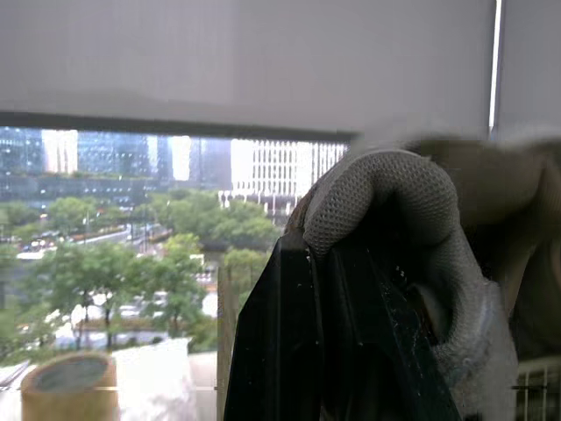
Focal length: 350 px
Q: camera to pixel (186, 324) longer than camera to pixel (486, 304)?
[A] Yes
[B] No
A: A
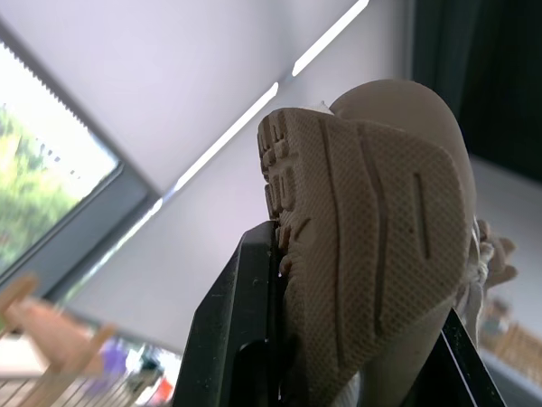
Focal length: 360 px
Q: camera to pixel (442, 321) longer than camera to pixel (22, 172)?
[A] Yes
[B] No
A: B
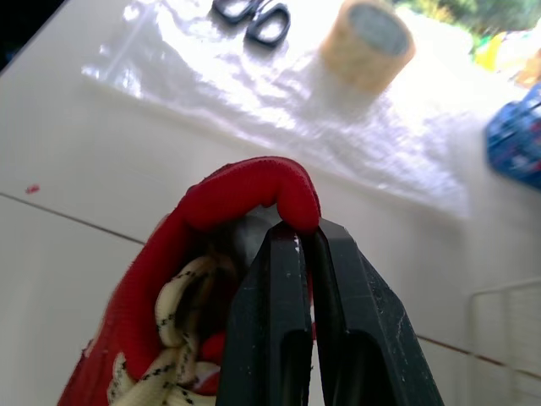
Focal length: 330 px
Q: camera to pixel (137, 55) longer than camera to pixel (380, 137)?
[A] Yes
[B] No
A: B
